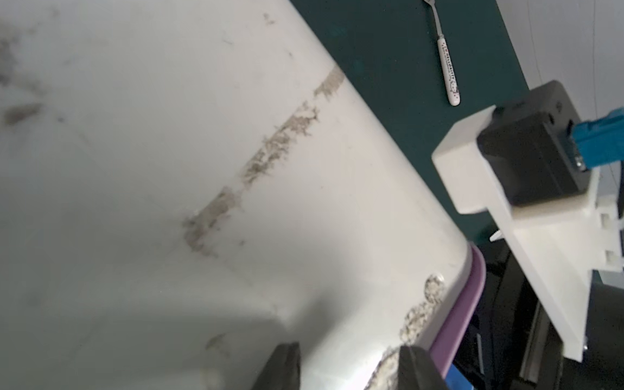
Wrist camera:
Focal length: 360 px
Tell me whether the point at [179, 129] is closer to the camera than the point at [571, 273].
yes

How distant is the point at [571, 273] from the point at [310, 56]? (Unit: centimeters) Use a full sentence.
The point at [310, 56] and the point at [571, 273] sit about 12.2 centimeters from each other.

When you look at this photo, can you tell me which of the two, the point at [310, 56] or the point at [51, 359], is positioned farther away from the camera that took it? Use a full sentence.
Given the point at [310, 56] and the point at [51, 359], the farther one from the lens is the point at [310, 56].

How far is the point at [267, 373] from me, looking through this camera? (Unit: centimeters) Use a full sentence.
The point at [267, 373] lies at roughly 8.6 centimeters from the camera.

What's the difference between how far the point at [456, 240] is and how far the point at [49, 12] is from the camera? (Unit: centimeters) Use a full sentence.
Behind the point at [49, 12], at a greater camera distance, sits the point at [456, 240], by 4.2 centimeters.

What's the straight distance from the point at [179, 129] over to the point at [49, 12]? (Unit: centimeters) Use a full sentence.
Measured in 3D, the distance from the point at [179, 129] to the point at [49, 12] is 3.4 centimeters.

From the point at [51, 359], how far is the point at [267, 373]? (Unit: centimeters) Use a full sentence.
A straight line from the point at [51, 359] to the point at [267, 373] would be 4.0 centimeters long.

